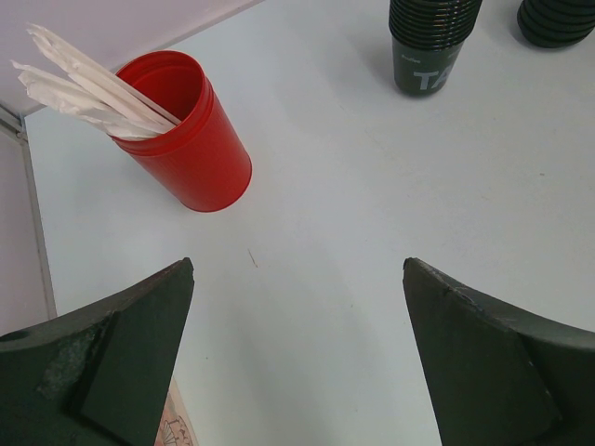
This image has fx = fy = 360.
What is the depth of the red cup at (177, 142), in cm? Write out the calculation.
Real size ≈ 17.9 cm
Edges: (134, 59), (213, 210)
Apparent size = √((213 - 134)² + (210 - 59)²) = 170 px
Depth = focal length × real size / apparent size = 360 × 17.9 / 170 = 37.9 cm
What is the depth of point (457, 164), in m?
0.425
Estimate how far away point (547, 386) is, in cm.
6.3
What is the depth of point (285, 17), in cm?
55.8
